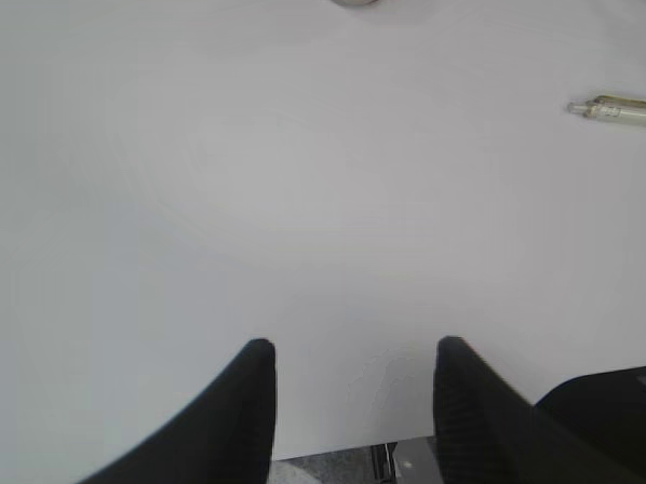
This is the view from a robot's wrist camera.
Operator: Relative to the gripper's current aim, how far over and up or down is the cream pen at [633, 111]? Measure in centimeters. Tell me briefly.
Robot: 17.8 cm right and 2.4 cm up.
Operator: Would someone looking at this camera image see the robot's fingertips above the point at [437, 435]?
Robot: Yes.
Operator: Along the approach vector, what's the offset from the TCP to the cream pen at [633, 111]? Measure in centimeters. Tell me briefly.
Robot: 24.7 cm from the fingertips.
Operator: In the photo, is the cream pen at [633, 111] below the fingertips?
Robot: No.
